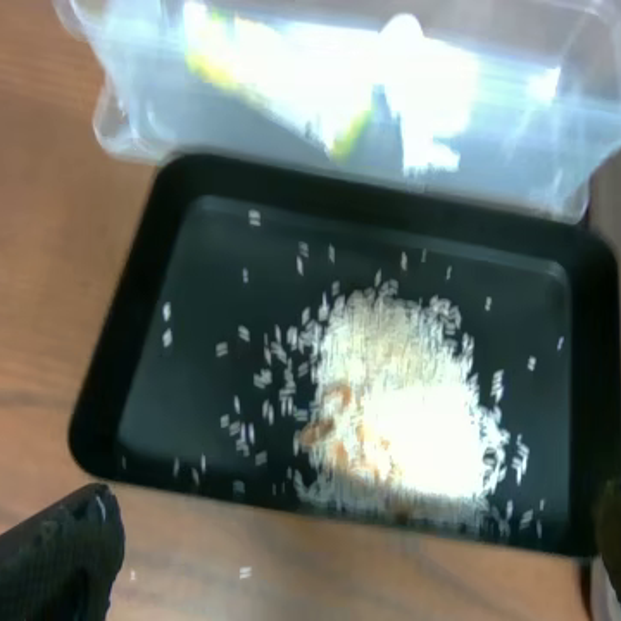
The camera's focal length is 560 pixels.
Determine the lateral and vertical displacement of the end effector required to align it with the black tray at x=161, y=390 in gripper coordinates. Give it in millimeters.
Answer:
Left: 105 mm / down: 100 mm
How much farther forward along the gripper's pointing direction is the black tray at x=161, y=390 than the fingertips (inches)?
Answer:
Approx. 7.2 in
